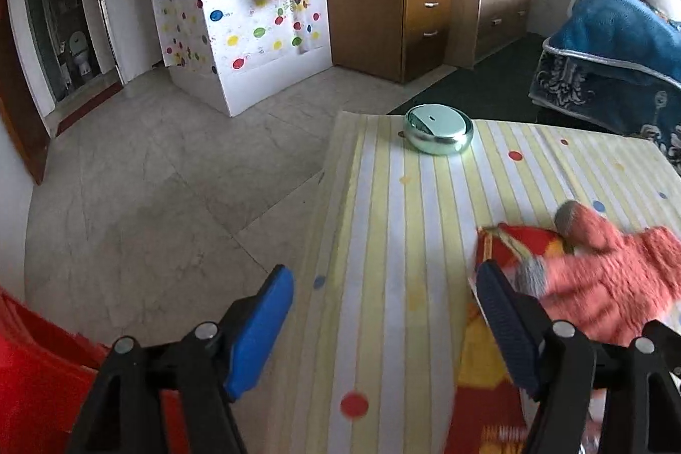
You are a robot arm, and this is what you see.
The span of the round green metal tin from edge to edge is 0.07 m.
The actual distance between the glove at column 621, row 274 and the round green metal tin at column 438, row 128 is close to 0.20 m.
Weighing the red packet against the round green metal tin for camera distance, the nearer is the red packet.
